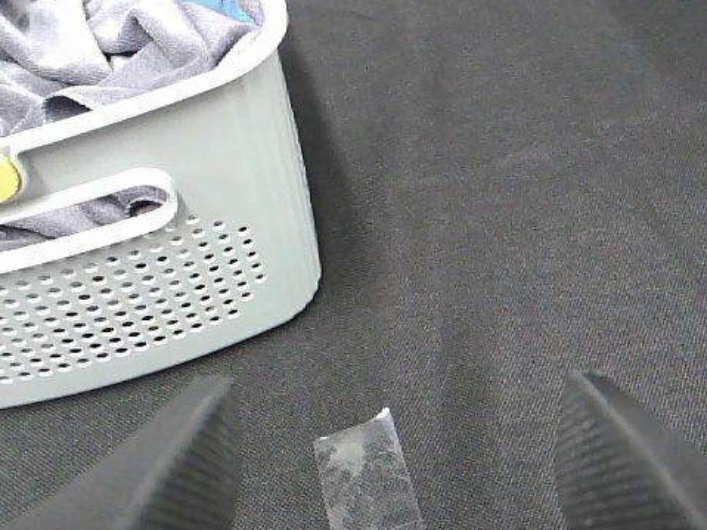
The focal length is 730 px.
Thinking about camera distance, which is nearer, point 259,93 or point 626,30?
point 259,93

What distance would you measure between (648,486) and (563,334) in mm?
343

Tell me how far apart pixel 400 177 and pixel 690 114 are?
0.708 feet

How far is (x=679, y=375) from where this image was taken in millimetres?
391

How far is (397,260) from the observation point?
1.532 feet

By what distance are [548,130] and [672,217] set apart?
0.371ft

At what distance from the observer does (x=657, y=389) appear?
0.388 meters

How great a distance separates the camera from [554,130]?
52.3 centimetres

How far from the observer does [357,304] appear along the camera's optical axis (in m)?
0.450

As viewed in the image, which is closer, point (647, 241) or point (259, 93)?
point (259, 93)

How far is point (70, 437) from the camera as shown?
42.1 cm

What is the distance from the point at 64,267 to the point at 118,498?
28.2 cm

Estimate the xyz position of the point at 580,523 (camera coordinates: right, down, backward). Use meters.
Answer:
(0.034, 0.039, -0.110)

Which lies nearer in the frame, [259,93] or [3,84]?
[259,93]

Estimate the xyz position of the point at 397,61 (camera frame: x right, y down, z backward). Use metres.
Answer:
(0.037, -0.169, -0.598)

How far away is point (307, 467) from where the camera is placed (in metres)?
0.390

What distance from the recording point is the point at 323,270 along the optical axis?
47.0cm

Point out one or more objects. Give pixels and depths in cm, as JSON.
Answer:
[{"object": "grey basket", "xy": [222, 207], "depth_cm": 34.8}, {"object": "black mat", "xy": [591, 135], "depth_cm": 51.5}]
